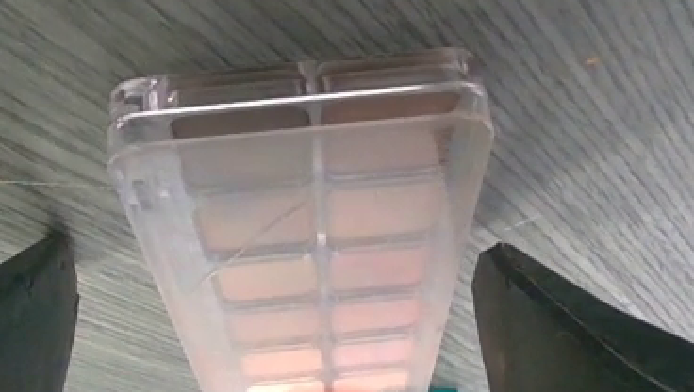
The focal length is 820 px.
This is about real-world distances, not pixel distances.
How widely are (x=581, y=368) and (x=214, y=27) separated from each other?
6.1 centimetres

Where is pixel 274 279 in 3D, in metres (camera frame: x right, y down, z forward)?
(-0.013, 0.015, 0.143)

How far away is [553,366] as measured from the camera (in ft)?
0.35

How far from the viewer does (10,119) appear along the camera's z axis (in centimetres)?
11.4

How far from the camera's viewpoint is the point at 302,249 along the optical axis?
0.445ft

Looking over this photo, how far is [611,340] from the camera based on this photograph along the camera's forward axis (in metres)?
0.10

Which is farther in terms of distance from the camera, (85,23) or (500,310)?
(500,310)

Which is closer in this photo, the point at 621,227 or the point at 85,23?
the point at 85,23

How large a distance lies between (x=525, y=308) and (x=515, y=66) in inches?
1.36

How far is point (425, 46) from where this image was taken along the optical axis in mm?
113

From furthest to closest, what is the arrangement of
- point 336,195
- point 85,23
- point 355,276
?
1. point 355,276
2. point 336,195
3. point 85,23

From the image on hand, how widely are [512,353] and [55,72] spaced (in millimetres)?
79

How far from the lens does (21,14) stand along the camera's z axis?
0.10 metres

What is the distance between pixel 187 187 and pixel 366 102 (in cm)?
2.9

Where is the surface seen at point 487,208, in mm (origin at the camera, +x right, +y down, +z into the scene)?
(25, 2, 152)

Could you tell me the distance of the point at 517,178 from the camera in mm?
145

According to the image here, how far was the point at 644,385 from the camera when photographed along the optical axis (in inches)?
3.29

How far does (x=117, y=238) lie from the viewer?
0.481ft

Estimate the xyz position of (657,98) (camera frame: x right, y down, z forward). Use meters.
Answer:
(0.048, -0.015, 0.130)

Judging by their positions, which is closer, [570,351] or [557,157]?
[570,351]

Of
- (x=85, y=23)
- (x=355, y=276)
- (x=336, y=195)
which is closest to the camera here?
(x=85, y=23)

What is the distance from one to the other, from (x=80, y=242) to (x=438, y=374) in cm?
11.5

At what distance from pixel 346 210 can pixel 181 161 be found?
1.12 inches
